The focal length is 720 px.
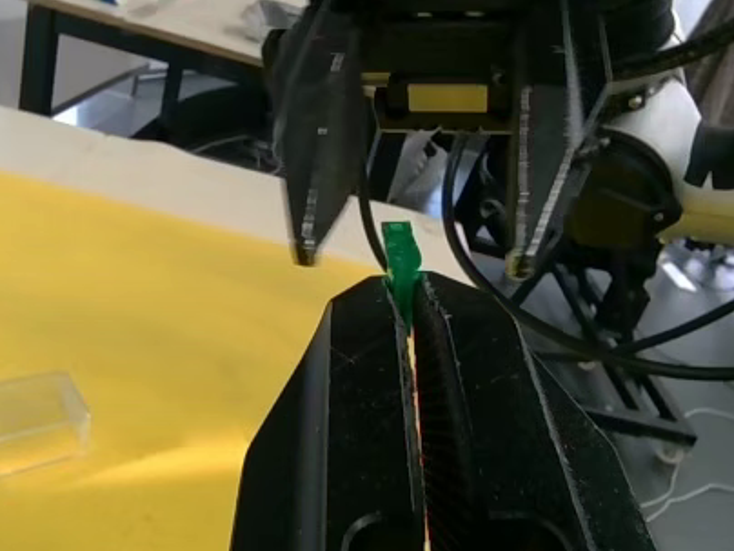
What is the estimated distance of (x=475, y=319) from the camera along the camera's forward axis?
0.264 ft

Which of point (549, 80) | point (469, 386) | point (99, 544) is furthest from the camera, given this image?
point (99, 544)

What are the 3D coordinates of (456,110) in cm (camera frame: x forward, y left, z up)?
(18.2, -2.2, 4.1)

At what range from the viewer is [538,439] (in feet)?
0.21

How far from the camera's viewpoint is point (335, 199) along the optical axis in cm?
13.9

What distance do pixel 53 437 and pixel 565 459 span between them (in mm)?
325

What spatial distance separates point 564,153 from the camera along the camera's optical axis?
0.440ft

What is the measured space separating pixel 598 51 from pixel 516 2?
0.071 ft

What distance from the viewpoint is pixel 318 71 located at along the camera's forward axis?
0.15 metres

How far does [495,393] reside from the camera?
6.9 cm

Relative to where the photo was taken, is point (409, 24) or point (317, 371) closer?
point (317, 371)

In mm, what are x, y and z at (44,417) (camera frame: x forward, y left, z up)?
(345, 158, -69)

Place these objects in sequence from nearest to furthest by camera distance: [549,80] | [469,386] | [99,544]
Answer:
[469,386], [549,80], [99,544]

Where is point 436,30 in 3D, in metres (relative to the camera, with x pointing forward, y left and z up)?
(0.165, -0.016, 0.056)

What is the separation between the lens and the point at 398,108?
0.19 meters

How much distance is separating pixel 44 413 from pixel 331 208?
273mm

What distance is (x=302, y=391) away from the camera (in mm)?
72

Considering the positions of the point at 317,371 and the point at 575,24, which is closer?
the point at 317,371

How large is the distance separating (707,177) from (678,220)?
2.2 cm

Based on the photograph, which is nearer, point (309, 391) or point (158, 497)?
point (309, 391)

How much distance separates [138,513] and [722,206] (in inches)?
11.31

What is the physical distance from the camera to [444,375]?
0.07 meters
